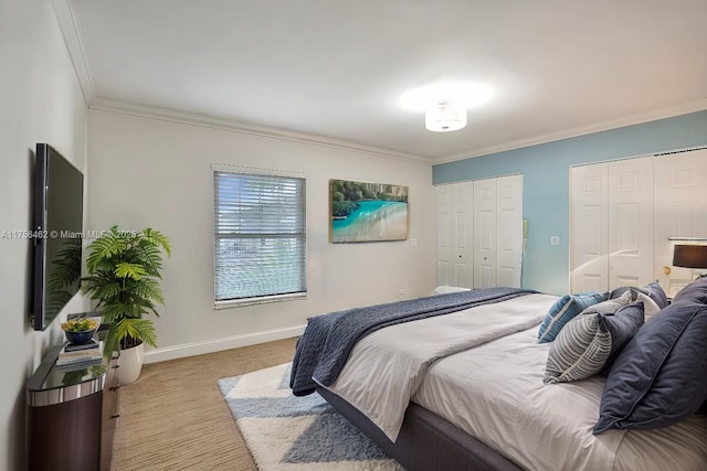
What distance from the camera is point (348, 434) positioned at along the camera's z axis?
2141 mm

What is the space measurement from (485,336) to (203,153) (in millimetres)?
3261

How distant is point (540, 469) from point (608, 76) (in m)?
2.84

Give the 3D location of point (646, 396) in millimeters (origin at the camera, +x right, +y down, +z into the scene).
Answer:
(993, 546, 1141)

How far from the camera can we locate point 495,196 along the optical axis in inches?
190

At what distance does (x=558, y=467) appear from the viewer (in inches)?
46.0

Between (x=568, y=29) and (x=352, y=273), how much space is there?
3518 millimetres

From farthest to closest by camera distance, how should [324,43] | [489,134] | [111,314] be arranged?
[489,134] > [111,314] > [324,43]

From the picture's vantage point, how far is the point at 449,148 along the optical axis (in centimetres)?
498

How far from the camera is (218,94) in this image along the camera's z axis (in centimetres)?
299

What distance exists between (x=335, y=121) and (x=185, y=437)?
314 cm

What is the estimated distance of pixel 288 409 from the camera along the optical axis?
244cm

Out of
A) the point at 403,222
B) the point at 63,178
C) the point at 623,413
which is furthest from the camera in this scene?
the point at 403,222

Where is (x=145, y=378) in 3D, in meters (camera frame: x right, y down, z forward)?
(-1.86, 1.28, 3.01)

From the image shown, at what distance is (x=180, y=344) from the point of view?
3.50 meters

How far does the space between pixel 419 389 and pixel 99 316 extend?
87.6 inches

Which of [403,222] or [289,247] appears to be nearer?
[289,247]

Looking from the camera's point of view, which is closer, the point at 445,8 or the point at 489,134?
the point at 445,8

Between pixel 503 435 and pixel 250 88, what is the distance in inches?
116

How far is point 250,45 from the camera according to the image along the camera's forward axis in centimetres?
222

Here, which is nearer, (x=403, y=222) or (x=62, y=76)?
(x=62, y=76)

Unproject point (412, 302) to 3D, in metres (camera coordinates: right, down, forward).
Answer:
(0.50, 0.58, 2.88)

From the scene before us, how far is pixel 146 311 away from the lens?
3.19 meters
